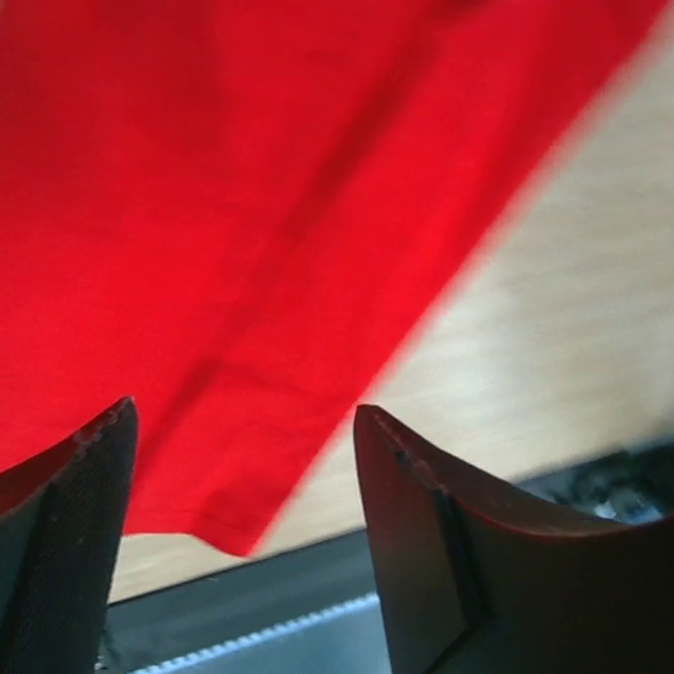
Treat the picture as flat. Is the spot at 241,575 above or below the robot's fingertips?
below
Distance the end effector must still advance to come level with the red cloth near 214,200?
~11.0 centimetres
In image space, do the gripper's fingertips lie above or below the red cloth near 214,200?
below
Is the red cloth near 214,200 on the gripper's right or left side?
left
